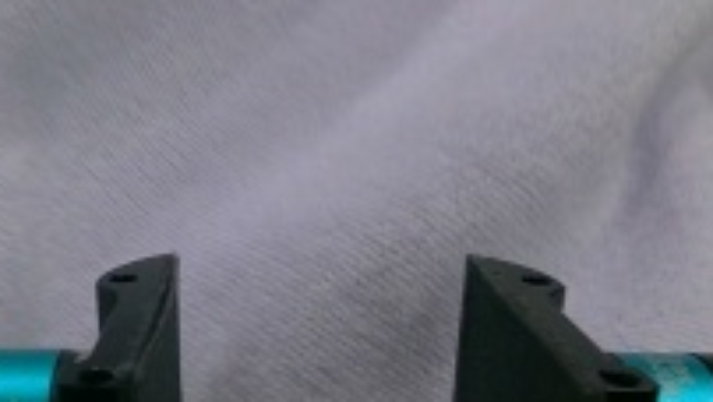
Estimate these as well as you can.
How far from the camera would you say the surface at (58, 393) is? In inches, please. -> 2.7 inches
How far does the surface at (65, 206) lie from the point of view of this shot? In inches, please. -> 4.4 inches
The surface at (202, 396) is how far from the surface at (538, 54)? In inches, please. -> 3.2 inches
